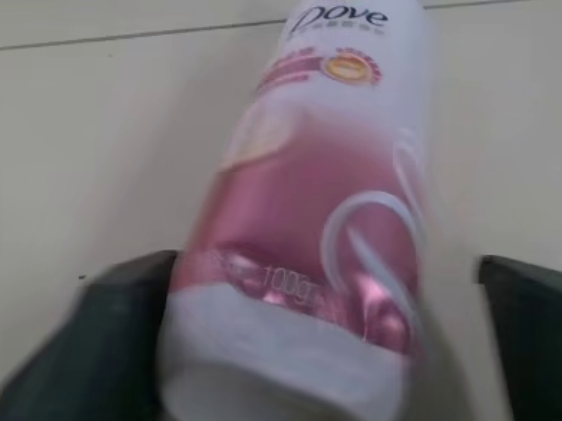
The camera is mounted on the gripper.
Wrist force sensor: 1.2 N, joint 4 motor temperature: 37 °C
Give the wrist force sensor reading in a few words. 1.2 N
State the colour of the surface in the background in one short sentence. The surface is a pale off-white.
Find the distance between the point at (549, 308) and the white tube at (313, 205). 3.7 cm
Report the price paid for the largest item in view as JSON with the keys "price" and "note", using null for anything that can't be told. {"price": null, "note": "The price paid can't be told from the photo."}
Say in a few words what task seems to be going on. Picking up a Dove bottle
